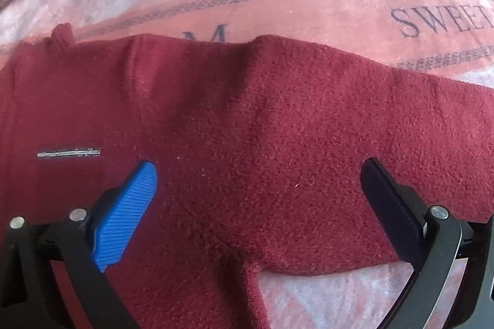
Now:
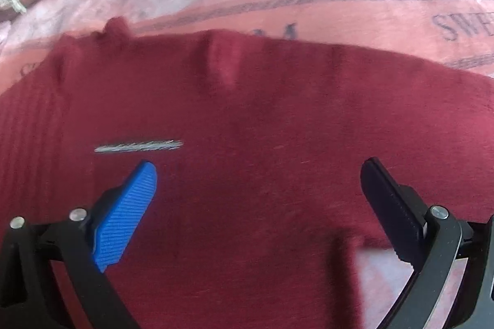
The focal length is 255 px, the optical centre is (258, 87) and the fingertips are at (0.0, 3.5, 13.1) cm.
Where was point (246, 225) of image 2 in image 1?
[150, 235]
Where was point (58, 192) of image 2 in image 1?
[10, 198]
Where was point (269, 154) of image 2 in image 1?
[172, 164]
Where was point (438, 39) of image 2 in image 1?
[394, 36]
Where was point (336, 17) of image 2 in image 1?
[275, 15]
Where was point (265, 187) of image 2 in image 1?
[167, 199]
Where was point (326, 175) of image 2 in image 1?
[226, 189]
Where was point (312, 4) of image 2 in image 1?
[249, 1]
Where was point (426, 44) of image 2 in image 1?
[379, 42]
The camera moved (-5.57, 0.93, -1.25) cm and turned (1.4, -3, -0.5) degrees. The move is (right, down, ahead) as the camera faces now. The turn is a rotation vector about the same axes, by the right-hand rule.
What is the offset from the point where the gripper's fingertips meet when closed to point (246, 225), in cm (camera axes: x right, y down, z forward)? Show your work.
Match in image 1: (150, 235)
Lens distortion: too large to triangulate
Estimated depth ≈ 14.7 cm
Right of the camera ≈ -0.7 cm
Down from the camera ≈ 8.8 cm
From the fingertips = (right, down, depth) - fingertips = (-0.7, 8.8, 14.7) - (0.0, 3.5, 13.1) = (-0.7, 5.3, 1.6) cm
Would closing now pinch that exact spot? no
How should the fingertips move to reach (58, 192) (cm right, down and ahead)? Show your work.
Match in image 1: (10, 198)
Lens distortion: too large to triangulate
Estimated depth ≈ 16.3 cm
Right of the camera ≈ -18.2 cm
Down from the camera ≈ 9.6 cm
From the fingertips = (right, down, depth) - fingertips = (-18.2, 9.6, 16.3) - (0.0, 3.5, 13.1) = (-18.2, 6.1, 3.2) cm
Would closing now pinch that exact spot? no
